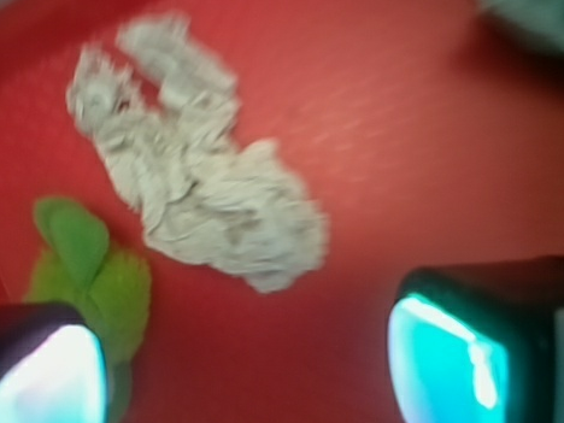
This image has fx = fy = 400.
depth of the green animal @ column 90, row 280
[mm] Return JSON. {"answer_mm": 114}
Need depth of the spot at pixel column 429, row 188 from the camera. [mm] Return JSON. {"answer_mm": 133}
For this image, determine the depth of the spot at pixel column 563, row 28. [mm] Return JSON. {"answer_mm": 112}
